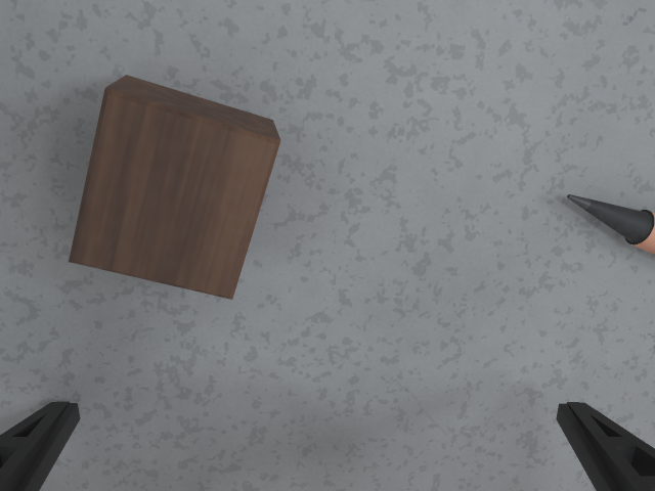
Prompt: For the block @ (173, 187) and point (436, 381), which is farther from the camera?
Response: Point (436, 381) is farther.

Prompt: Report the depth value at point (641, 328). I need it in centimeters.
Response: Roughly 15.9 centimetres from the viewpoint.

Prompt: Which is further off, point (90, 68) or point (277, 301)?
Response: The farther one is point (277, 301).

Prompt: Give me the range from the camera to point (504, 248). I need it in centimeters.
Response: 14.5 centimetres.

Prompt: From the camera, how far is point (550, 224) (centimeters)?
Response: That's 14.5 centimetres.

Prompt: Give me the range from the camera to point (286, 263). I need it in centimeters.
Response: It's 13.8 centimetres away.

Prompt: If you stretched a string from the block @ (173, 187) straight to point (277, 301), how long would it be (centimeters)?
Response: Estimated: 4.5 centimetres.

